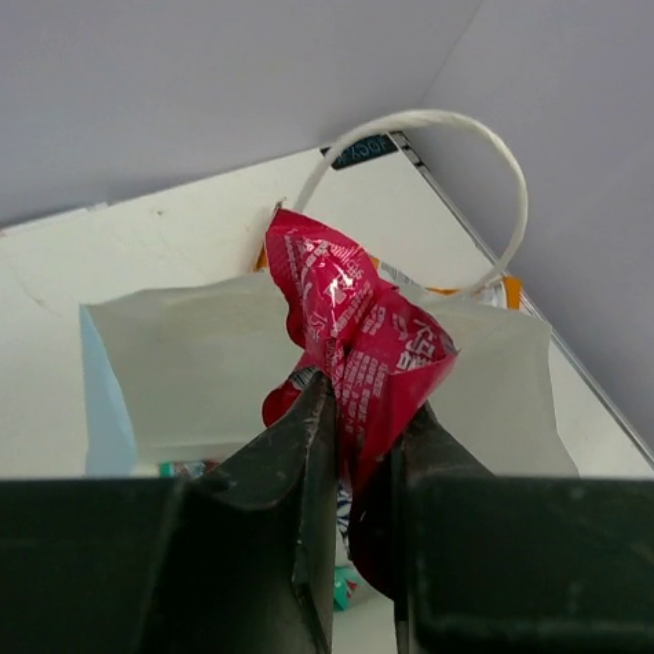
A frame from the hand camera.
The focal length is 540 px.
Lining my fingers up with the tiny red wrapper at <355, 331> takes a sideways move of 0.003 m left.
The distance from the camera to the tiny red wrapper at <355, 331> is 0.123 m.
